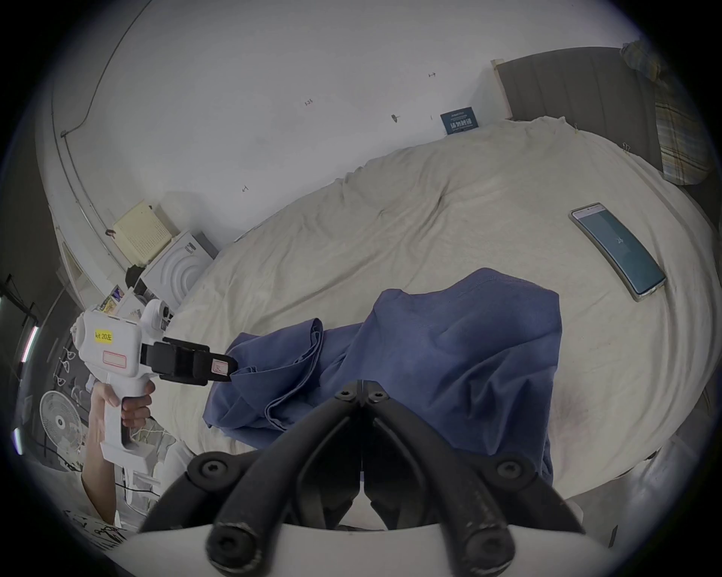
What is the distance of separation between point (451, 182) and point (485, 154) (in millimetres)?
195

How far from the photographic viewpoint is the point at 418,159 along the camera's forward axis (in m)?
0.627

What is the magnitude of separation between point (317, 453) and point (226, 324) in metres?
0.490

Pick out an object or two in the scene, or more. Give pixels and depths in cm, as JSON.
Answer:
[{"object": "shirt", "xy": [448, 351], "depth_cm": 13.2}]

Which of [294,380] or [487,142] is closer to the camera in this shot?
[294,380]

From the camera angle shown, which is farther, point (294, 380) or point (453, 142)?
point (453, 142)

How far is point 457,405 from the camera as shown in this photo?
4.17 inches

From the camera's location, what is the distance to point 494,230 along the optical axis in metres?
0.254

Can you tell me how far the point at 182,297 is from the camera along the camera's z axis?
43.44 inches

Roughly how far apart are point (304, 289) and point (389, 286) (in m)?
0.169

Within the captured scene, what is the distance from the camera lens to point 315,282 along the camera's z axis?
37.4cm

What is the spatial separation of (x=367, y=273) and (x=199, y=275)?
1526 millimetres

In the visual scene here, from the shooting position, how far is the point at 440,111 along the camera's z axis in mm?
757

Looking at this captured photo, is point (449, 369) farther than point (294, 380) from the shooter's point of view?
No

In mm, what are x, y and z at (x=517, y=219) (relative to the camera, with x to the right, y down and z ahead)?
(226, -100, 243)

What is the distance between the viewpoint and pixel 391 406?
76 millimetres

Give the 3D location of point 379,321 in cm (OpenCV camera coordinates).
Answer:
(1.7, 3.0, 19.5)

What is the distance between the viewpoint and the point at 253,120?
32.99 inches
